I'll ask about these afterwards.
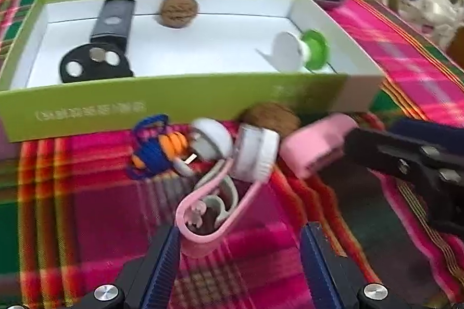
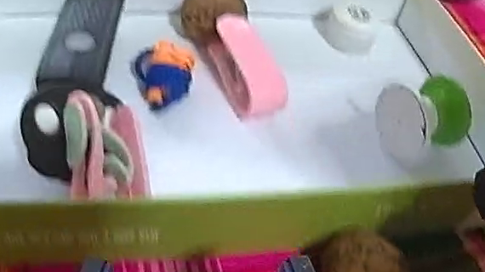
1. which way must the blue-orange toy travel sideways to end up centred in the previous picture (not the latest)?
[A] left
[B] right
B
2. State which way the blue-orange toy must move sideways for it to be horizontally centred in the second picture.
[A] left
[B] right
B
